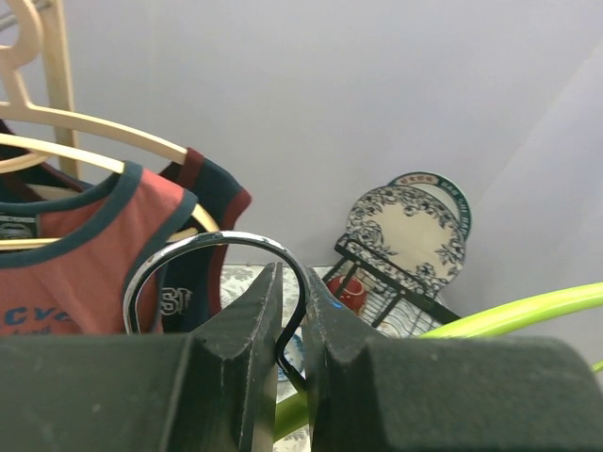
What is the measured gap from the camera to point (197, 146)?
0.711 metres

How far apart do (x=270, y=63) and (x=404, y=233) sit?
380 millimetres

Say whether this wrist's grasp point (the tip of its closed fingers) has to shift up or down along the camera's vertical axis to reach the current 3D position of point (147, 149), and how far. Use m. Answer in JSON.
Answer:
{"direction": "up", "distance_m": 0.097}

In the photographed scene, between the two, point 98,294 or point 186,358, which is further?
point 98,294

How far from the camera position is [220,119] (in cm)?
68.2

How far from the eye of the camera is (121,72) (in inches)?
23.37

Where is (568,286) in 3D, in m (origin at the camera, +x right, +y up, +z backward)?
(0.558, -0.116, -0.742)

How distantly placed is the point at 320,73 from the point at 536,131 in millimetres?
530

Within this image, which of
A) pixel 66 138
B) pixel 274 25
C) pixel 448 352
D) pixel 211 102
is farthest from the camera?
pixel 211 102

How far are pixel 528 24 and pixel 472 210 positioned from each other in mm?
465

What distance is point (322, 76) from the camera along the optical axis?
0.667 metres

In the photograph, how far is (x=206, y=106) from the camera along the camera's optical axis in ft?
2.170

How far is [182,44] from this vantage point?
58.3 centimetres

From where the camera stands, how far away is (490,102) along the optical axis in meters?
0.771

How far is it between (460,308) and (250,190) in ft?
2.216

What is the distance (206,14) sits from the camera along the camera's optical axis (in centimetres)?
56.2

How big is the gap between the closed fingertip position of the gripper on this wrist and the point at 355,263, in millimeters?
562

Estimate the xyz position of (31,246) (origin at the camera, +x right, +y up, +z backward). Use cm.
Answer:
(-24.1, -1.5, -33.5)

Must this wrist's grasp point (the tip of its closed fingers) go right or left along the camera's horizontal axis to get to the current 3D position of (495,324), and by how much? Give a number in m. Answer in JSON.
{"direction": "right", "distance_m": 0.077}

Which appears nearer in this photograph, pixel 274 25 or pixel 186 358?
pixel 186 358

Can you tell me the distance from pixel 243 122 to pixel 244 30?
6.35 inches

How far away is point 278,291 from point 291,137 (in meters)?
0.645

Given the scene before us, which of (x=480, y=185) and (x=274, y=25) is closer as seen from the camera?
(x=274, y=25)

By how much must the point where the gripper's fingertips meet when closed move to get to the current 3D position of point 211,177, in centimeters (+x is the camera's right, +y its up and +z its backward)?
(-8.2, 7.1, -22.4)

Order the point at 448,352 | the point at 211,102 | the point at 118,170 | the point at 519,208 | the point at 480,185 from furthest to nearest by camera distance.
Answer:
the point at 480,185 > the point at 519,208 > the point at 211,102 > the point at 118,170 > the point at 448,352

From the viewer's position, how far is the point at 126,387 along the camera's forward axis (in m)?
0.031

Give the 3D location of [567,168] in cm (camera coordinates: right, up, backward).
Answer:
(56.5, 12.7, -75.4)
